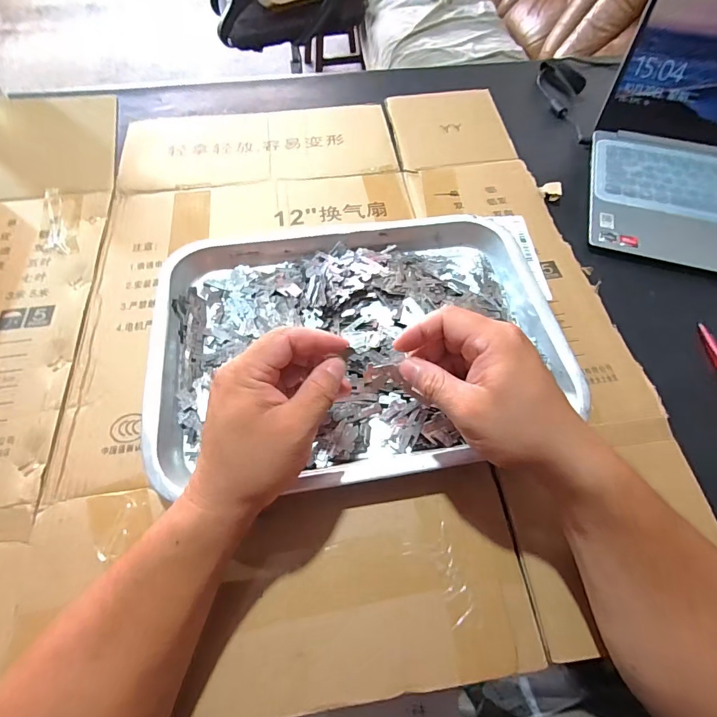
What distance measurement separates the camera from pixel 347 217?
48.4 cm

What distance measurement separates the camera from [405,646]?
276mm

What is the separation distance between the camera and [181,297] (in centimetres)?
39.9

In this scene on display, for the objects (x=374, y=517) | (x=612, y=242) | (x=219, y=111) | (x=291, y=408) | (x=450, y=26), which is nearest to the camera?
(x=291, y=408)

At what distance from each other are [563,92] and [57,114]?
2.398 feet

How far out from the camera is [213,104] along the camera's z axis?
2.012 ft

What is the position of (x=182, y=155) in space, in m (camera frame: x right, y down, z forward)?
(-0.238, -0.276, 0.543)

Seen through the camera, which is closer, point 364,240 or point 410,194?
point 364,240

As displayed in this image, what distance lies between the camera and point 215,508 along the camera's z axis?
0.23 meters

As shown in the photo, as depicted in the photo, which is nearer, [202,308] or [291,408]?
[291,408]

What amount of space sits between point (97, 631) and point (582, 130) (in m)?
0.75

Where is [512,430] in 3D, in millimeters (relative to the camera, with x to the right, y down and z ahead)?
(90, 42, 235)

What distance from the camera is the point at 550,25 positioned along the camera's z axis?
58.37 inches

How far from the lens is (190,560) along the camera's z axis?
9.13 inches

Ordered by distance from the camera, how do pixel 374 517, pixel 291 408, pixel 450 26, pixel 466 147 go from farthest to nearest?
pixel 450 26 > pixel 466 147 > pixel 374 517 > pixel 291 408

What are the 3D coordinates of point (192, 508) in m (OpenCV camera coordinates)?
(-0.096, 0.087, 0.232)

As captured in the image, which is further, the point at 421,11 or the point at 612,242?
the point at 421,11

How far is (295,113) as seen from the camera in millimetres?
588

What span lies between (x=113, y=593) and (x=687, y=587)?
31.8 cm

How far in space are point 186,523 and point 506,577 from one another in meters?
0.23

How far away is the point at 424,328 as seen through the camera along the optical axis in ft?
0.90

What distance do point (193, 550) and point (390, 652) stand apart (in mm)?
155

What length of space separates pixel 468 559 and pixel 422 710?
0.492 ft
